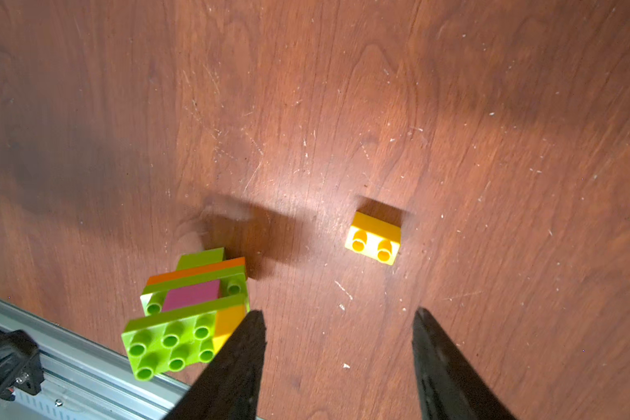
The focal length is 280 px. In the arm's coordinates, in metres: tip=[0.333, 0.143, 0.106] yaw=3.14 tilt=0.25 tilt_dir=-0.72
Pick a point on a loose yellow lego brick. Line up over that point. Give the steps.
Loose yellow lego brick: at (373, 243)
Going straight down, the gripper lands at: (370, 205)
Error right in the picture ~ 0.004 m
Error up in the picture ~ -0.014 m
Picture right, in the arm's axes = (cos(yaw), sin(yaw)) = (cos(3.14), sin(3.14)) = (-1.000, 0.002)
Picture up, in the arm's axes = (-sin(yaw), cos(yaw)) = (-0.002, -1.000)
Move = error right * picture right + error up * picture up = 0.004 * (-1.000, 0.002) + (-0.014) * (-0.002, -1.000) = (-0.004, 0.014) m
Goal = tip + move = (0.333, 0.143) + (-0.004, 0.014) = (0.329, 0.157) m
Length of the move = sqrt((-0.004)**2 + 0.014**2) = 0.015 m
Lined up before the move (within 0.02 m)? 0.015 < 0.02, so yes
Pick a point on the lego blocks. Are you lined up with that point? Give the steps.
Lego blocks: at (184, 311)
Going straight down, the gripper lands at: (370, 205)
Error right in the picture ~ -0.103 m
Error up in the picture ~ -0.048 m
Picture right, in the arm's axes = (cos(yaw), sin(yaw)) = (cos(3.14), sin(3.14)) = (-1.000, 0.002)
Picture up, in the arm's axes = (-sin(yaw), cos(yaw)) = (-0.002, -1.000)
Move = error right * picture right + error up * picture up = -0.103 * (-1.000, 0.002) + (-0.048) * (-0.002, -1.000) = (0.103, 0.048) m
Goal = tip + move = (0.333, 0.143) + (0.103, 0.048) = (0.436, 0.191) m
Length of the move = sqrt(0.103**2 + 0.048**2) = 0.114 m
Lined up (within 0.02 m)? 0.114 >= 0.02, so no
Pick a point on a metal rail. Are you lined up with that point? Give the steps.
Metal rail: at (86, 376)
Going straight down, the gripper lands at: (370, 205)
Error right in the picture ~ -0.333 m
Error up in the picture ~ -0.245 m
Picture right, in the arm's axes = (cos(yaw), sin(yaw)) = (cos(3.14), sin(3.14)) = (-1.000, 0.002)
Picture up, in the arm's axes = (-sin(yaw), cos(yaw)) = (-0.002, -1.000)
Move = error right * picture right + error up * picture up = -0.333 * (-1.000, 0.002) + (-0.245) * (-0.002, -1.000) = (0.333, 0.244) m
Goal = tip + move = (0.333, 0.143) + (0.333, 0.244) = (0.666, 0.387) m
Length of the move = sqrt(0.333**2 + 0.244**2) = 0.413 m
Lined up (within 0.02 m)? 0.413 >= 0.02, so no
